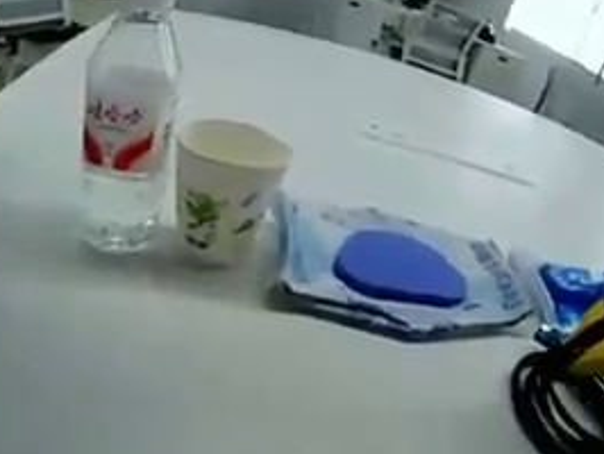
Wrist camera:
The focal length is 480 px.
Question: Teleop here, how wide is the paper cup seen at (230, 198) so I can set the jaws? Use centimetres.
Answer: 5.9

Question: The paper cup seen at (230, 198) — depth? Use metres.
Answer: 0.278

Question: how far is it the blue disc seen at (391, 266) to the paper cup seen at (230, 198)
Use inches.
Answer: 5.4

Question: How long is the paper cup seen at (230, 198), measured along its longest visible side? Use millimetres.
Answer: 92

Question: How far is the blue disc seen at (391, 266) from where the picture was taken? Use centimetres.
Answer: 35.5

